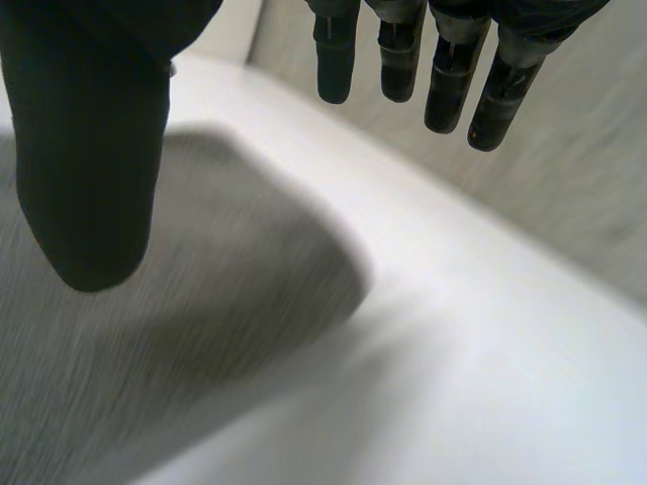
**Question:** What's the as-the-crow-flies distance from the spot at x=208, y=68 to the spot at x=590, y=252? Report lengths in mm. Just the number.
**Answer:** 729

**Question:** distance camera the spot at x=550, y=313
Report lengths in mm. Just the number.
**Answer:** 443

**Question:** How much distance lies between the spot at x=550, y=313 and the spot at x=461, y=176, point to point? Report lengths in mm. Just the number.
**Answer:** 269

**Question:** How far away does the spot at x=618, y=46 sit from the point where this was shot? Report lengths in mm. Just the number.
**Answer:** 487

**Question:** Estimate the true distance between the spot at x=643, y=127 and the spot at x=618, y=46. Report lengths in mm. Just the number.
**Answer:** 105

**Question:** depth of the spot at x=560, y=234
Report lengths in mm. Just the number.
**Answer:** 558

